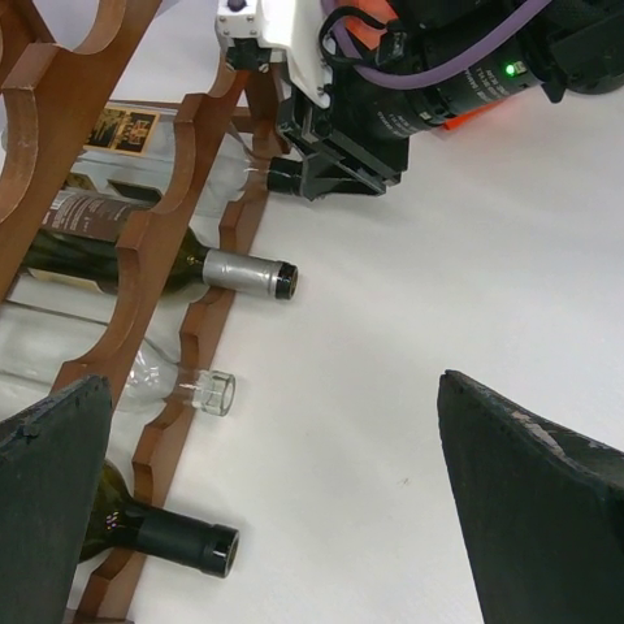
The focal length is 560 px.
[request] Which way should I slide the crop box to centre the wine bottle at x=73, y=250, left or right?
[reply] left
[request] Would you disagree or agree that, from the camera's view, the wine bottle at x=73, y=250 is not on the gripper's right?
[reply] agree
